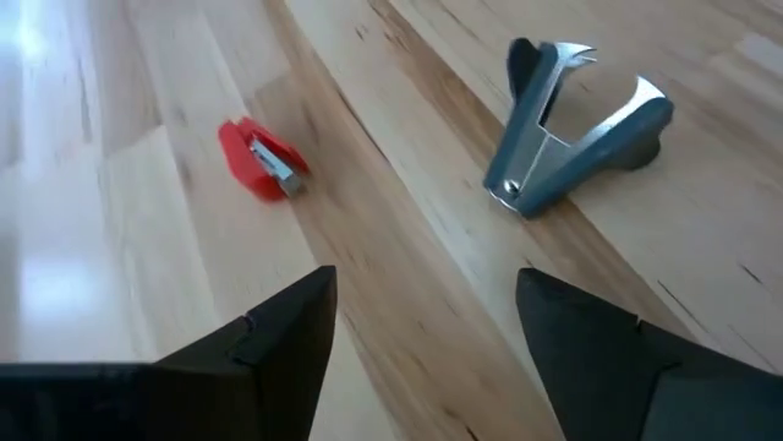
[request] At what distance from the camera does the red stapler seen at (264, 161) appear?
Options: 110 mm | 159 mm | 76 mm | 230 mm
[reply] 159 mm
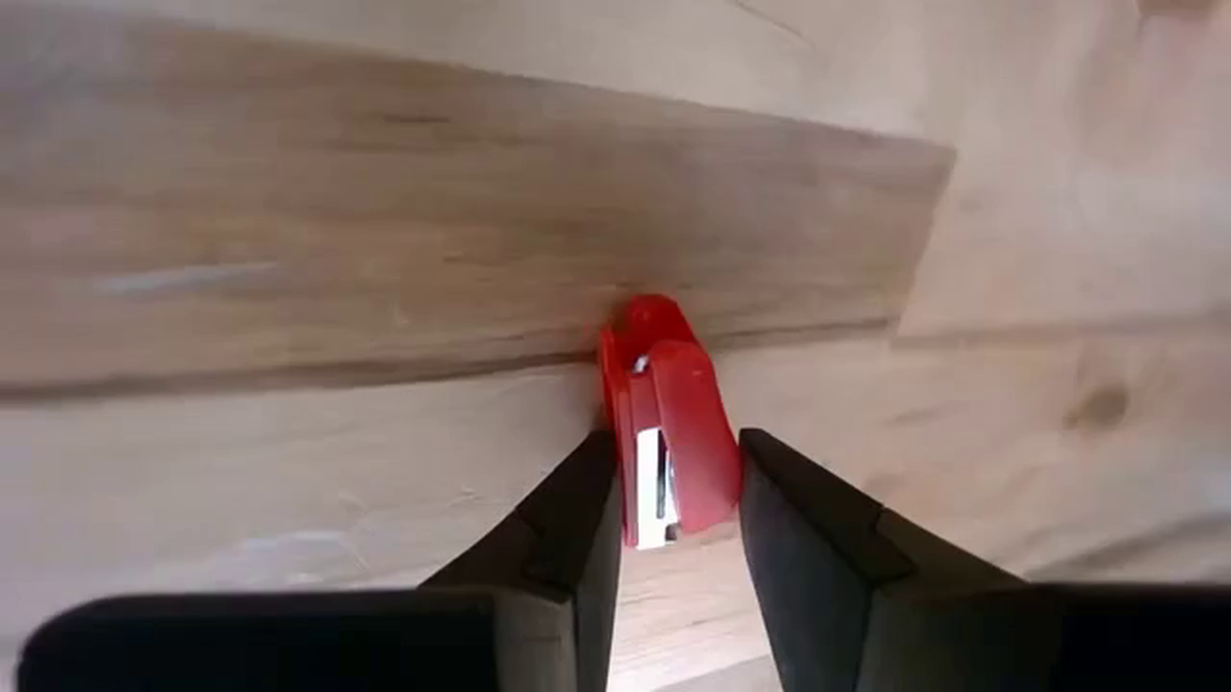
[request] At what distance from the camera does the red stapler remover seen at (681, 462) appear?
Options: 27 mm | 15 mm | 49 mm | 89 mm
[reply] 89 mm
